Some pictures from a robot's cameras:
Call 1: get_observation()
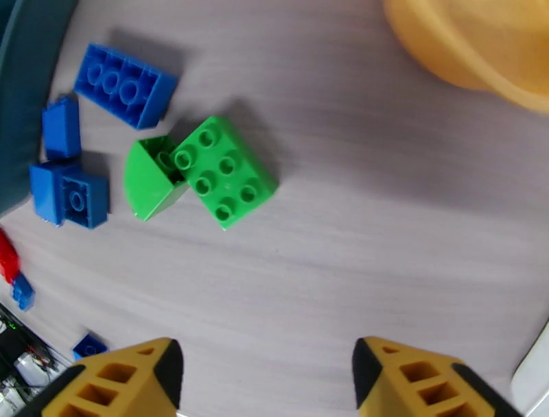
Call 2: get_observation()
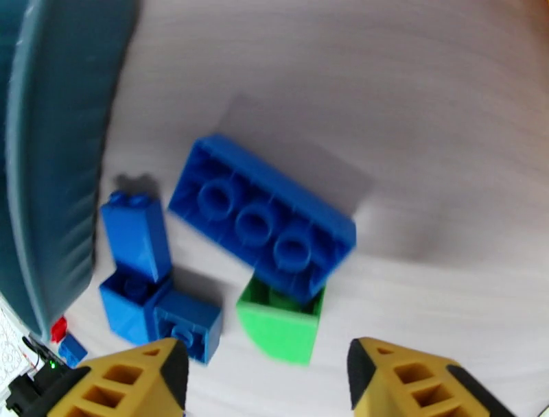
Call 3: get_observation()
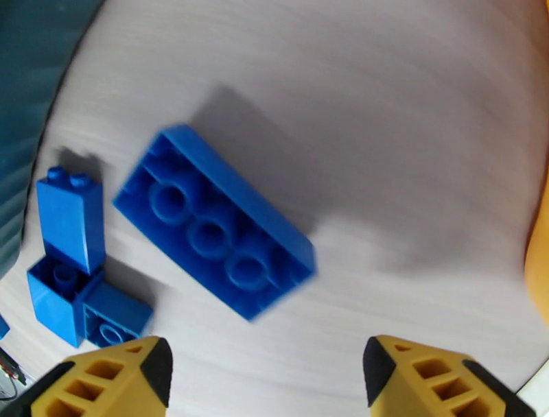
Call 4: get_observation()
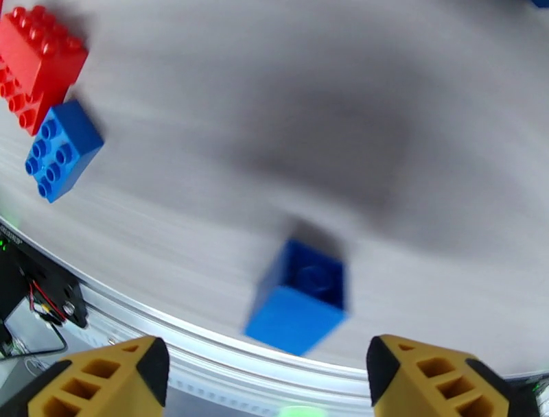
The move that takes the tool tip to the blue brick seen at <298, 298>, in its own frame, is 0.7 centimeters to the right, 1.0 centimeters up and 1.9 centimeters forward.
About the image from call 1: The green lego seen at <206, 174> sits 8.5 centimeters from the gripper's fingertips.
